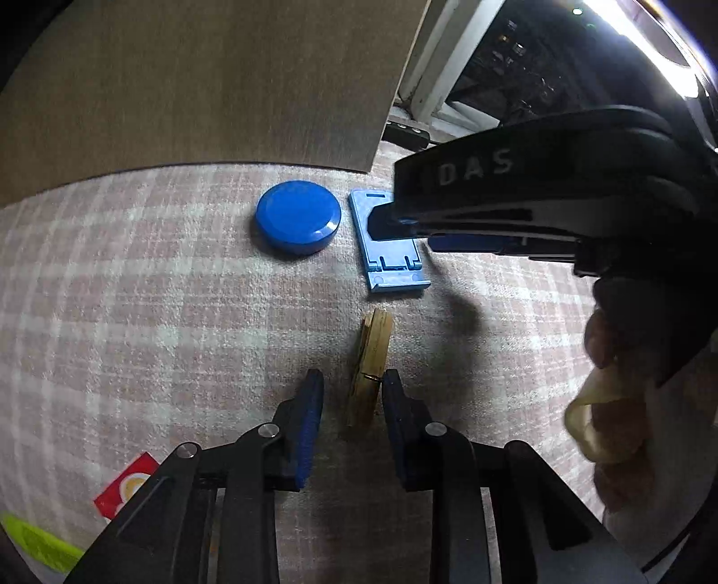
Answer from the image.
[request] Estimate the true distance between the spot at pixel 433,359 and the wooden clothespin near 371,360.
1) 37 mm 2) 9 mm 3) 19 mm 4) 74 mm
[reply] 1
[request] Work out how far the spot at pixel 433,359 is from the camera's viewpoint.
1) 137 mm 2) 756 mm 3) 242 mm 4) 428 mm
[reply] 1
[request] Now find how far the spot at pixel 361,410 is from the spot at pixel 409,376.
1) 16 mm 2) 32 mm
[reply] 2
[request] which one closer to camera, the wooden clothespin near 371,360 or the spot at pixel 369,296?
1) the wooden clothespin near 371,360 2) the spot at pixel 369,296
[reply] 1
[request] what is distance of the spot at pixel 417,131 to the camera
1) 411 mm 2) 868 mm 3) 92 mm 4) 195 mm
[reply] 4
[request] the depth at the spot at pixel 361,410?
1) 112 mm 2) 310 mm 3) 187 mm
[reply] 1
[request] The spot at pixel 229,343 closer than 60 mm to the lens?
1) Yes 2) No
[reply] 2
